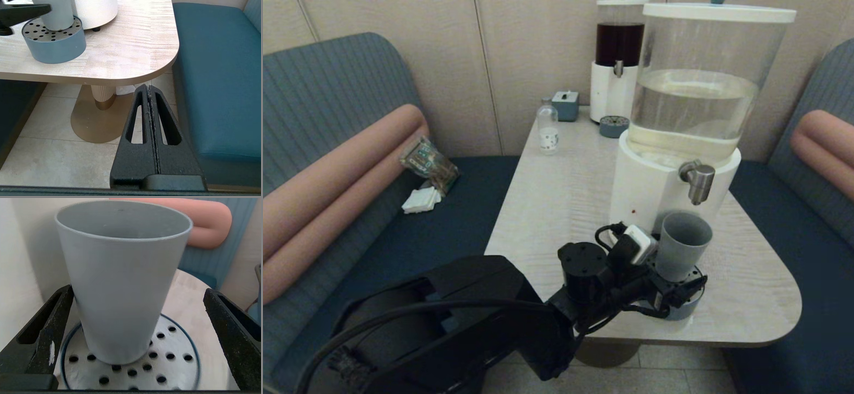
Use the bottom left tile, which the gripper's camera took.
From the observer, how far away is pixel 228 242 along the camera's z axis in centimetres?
90.5

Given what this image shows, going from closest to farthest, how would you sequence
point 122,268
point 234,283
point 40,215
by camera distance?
point 122,268 → point 40,215 → point 234,283

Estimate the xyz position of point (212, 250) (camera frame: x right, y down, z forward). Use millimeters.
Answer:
(434, -243, 961)

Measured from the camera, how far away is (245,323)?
99mm

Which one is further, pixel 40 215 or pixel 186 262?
pixel 186 262

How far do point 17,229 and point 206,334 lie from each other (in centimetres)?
25.8

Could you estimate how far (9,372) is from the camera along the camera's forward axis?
2.63 inches

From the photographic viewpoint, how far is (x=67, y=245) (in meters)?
0.093

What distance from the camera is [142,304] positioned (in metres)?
0.114

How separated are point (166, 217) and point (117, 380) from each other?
0.137 meters

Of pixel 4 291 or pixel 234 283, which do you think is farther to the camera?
pixel 234 283

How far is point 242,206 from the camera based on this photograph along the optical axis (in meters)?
0.803

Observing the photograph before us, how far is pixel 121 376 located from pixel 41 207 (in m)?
0.144

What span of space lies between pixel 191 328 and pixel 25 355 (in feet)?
0.799

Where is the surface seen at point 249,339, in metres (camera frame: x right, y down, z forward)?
(0.056, 0.020, 0.085)

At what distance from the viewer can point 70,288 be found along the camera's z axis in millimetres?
132

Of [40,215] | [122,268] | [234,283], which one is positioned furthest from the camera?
[234,283]

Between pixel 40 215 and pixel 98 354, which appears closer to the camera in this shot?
pixel 40 215

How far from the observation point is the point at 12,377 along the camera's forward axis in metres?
0.064

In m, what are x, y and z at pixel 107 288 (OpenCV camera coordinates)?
(-0.013, -0.004, 0.101)

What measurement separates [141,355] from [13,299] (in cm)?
11.9

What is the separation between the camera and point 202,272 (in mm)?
1051

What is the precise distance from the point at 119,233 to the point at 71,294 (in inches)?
2.48
